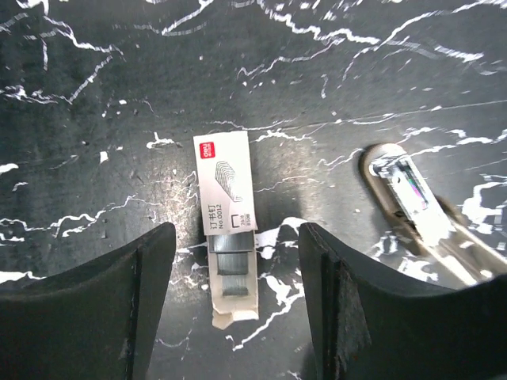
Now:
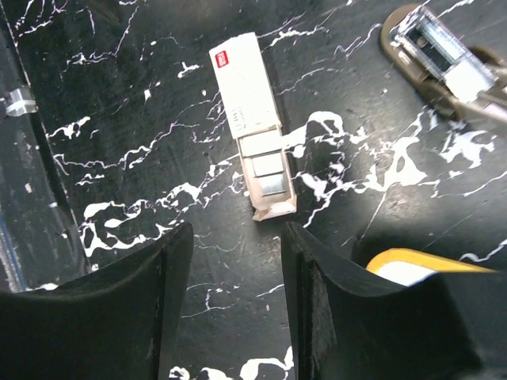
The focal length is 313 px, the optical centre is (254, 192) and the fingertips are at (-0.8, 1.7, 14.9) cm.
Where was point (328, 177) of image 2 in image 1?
[293, 282]
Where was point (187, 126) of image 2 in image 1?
[147, 203]
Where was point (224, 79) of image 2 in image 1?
[206, 172]
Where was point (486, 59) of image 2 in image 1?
[448, 212]
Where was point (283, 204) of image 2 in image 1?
[247, 312]
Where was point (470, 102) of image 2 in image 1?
[433, 247]
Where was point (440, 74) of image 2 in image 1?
[410, 215]
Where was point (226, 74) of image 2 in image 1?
[210, 167]
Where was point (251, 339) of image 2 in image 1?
out of view
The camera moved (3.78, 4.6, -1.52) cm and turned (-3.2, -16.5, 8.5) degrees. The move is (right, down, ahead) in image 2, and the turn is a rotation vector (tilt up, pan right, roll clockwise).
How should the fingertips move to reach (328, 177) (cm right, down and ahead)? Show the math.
Match in image 1: (293, 282)
Lens distortion: small
With the camera's turn undone = (293, 282) rotated by (3.2, 16.5, -8.5) degrees = (402, 256)
Shift in y = 256 - 177 = 79 px
Pixels from centre = 256 - 192 = 64 px
Depth = (focal length · move down - pixels from centre · move ahead) / shift = (313 · 4.6 - 64 · (-1.52)) / 79 = (1439.8 - (-97.28)) / 79 = 1537.08 / 79 = 19.5 cm
Right of the camera = (x - centre x) · depth / focal length = (328 - 254) · 19.5 / 313 = 4.6 cm
Down from the camera = (y - centre y) · depth / focal length = (177 - 192) · 19.5 / 313 = -0.9 cm
Offset = (right, down, depth) - fingertips = (4.6, -0.9, 19.5) - (-0.8, 1.7, 14.9) = (5.4, -2.6, 4.6) cm
Between the fingers? no
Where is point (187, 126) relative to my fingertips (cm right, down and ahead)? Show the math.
Match in image 1: (147, 203)
Lens distortion: small
With the camera's turn undone = (147, 203) rotated by (3.2, 16.5, -8.5) degrees = (242, 194)
Shift in y = 194 - 126 = 68 px
Pixels from centre = 194 - 192 = 2 px
Depth = (focal length · move down - pixels from centre · move ahead) / shift = (313 · 4.6 - 2 · (-1.52)) / 68 = (1439.8 - (-3.04)) / 68 = 1442.84 / 68 = 21.2 cm
Right of the camera = (x - centre x) · depth / focal length = (187 - 254) · 21.2 / 313 = -4.5 cm
Down from the camera = (y - centre y) · depth / focal length = (126 - 192) · 21.2 / 313 = -4.5 cm
Offset = (right, down, depth) - fingertips = (-4.5, -4.5, 21.2) - (-0.8, 1.7, 14.9) = (-3.7, -6.2, 6.3) cm
Between the fingers? no
